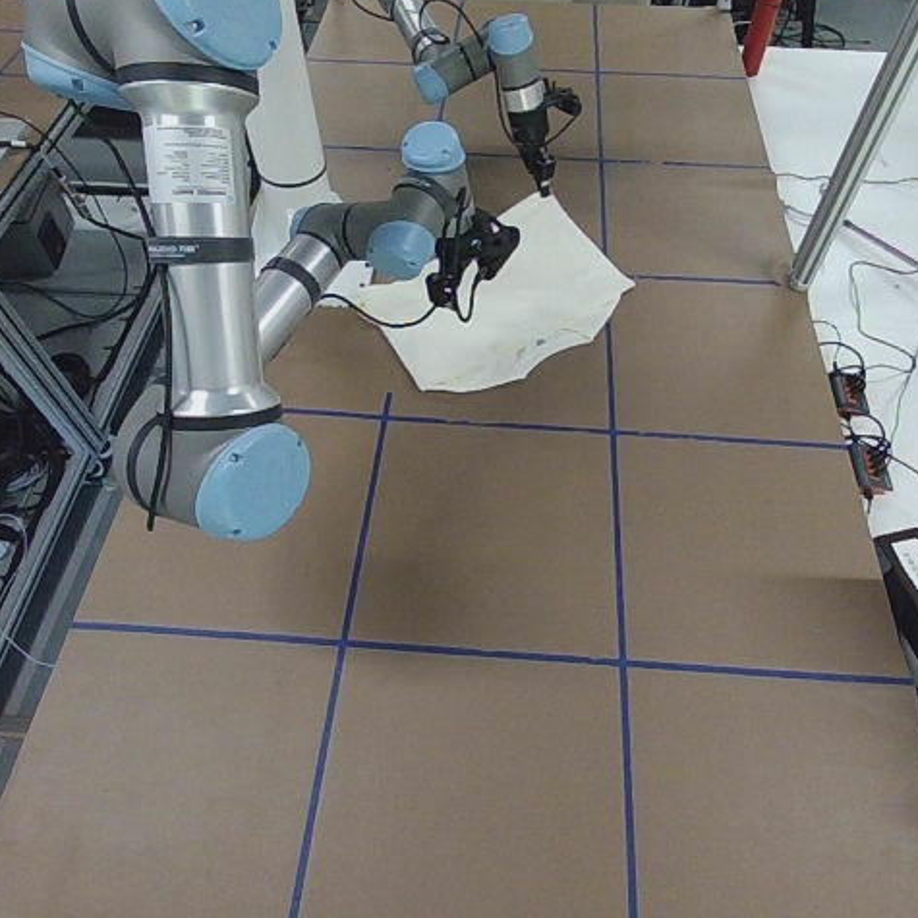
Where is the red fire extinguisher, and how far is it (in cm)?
(762, 26), 200.7 cm
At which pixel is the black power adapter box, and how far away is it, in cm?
(28, 250), 243.1 cm
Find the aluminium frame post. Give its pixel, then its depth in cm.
(874, 136), 115.6 cm
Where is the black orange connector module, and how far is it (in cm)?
(849, 385), 137.7 cm
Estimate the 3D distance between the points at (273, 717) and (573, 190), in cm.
126.1
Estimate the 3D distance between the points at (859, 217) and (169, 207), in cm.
167.2
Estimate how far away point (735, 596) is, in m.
1.065
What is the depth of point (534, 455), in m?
1.209
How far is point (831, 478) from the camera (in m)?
1.183
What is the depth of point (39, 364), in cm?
183.3
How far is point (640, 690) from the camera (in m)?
0.982
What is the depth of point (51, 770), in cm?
92.6
